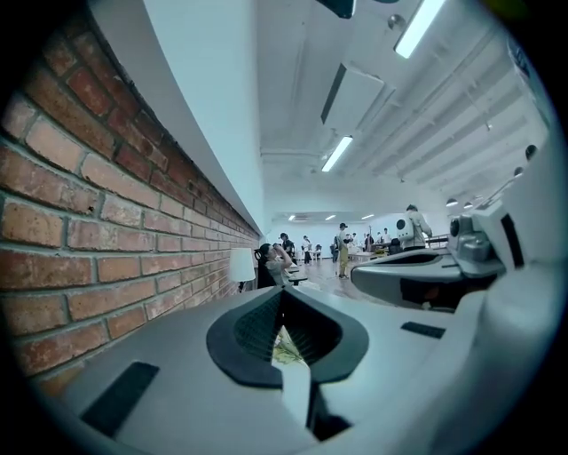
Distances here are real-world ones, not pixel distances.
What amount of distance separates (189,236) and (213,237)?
0.750ft

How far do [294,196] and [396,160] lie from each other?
3.126 metres

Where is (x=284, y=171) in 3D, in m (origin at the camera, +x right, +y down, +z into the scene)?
(0.040, -1.362, 3.336)

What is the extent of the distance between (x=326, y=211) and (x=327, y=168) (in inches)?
48.20

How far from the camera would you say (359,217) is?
4412mm

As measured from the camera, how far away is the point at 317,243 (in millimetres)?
4647

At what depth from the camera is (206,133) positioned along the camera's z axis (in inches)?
11.75

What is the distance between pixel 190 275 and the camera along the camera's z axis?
0.436 meters

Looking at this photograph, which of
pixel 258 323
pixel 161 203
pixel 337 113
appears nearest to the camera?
pixel 258 323

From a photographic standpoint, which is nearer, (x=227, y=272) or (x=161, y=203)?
(x=161, y=203)

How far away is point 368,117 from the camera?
4.903ft

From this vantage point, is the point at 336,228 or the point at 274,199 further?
the point at 336,228

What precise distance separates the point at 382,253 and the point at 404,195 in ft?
7.995

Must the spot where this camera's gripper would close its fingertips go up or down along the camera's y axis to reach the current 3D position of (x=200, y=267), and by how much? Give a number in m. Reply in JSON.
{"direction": "down", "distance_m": 0.134}

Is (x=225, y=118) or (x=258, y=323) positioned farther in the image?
(x=225, y=118)

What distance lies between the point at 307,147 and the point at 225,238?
2.458 metres

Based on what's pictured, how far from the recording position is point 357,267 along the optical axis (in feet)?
0.413

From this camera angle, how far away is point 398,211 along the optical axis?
3.740 m

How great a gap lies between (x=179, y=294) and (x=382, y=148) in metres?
4.103

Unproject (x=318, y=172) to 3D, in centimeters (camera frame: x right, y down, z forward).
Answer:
(94.4, -138.4, 339.5)

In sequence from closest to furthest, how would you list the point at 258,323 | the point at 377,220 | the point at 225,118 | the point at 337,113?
the point at 258,323 → the point at 225,118 → the point at 337,113 → the point at 377,220

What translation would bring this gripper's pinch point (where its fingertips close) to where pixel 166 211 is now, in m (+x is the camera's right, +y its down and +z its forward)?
(-0.357, -0.091, 0.217)

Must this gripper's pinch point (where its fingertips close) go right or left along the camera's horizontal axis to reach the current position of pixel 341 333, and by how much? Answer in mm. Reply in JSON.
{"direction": "right", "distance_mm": 20}

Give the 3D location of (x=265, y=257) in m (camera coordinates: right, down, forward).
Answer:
(-0.230, 0.443, 1.766)

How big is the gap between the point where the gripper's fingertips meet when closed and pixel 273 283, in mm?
1665

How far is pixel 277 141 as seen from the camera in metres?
2.310

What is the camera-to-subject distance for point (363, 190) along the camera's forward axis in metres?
3.704
